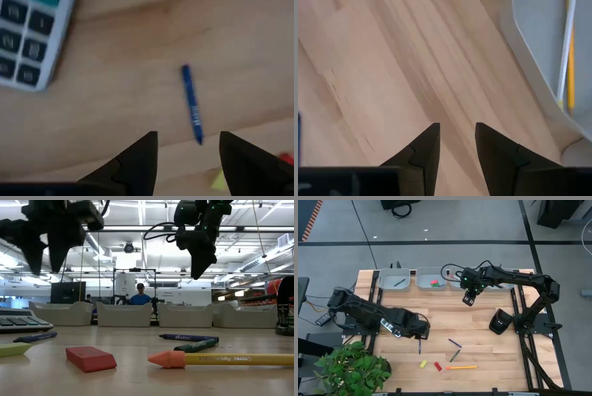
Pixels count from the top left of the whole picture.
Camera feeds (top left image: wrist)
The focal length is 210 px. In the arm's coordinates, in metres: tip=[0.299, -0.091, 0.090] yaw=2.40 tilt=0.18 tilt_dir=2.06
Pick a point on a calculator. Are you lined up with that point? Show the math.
Calculator: pixel (11, 30)
Where the gripper would land: (164, 82)
Offset right in the picture ~ -0.114 m
Offset up in the picture ~ 0.050 m
Picture right, in the arm's axes = (cos(yaw), sin(yaw)) = (cos(2.40), sin(2.40)) = (-0.737, 0.675)
Picture up, in the arm's axes = (-sin(yaw), cos(yaw)) = (-0.675, -0.737)
Move = offset right * picture right + offset up * picture up = -0.114 * (-0.737, 0.675) + 0.050 * (-0.675, -0.737) = (0.050, -0.114) m
Target = tip + move = (0.299, -0.091) + (0.050, -0.114) = (0.349, -0.205) m
Length of the move = sqrt(0.050**2 + (-0.114)**2) = 0.124 m
Lined up (within 0.02 m)? 0.124 >= 0.02, so no
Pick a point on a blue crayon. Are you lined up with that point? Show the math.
Blue crayon: pixel (191, 103)
Where the gripper would land: (164, 82)
Offset right in the picture ~ 0.026 m
Offset up in the picture ~ -0.022 m
Picture right, in the arm's axes = (cos(yaw), sin(yaw)) = (cos(2.40), sin(2.40)) = (-0.737, 0.675)
Picture up, in the arm's axes = (-sin(yaw), cos(yaw)) = (-0.675, -0.737)
Move = offset right * picture right + offset up * picture up = 0.026 * (-0.737, 0.675) + (-0.022) * (-0.675, -0.737) = (-0.004, 0.034) m
Target = tip + move = (0.299, -0.091) + (-0.004, 0.034) = (0.295, -0.057) m
Length of the move = sqrt((-0.004)**2 + 0.034**2) = 0.034 m
Lined up (within 0.02 m)? 0.034 >= 0.02, so no
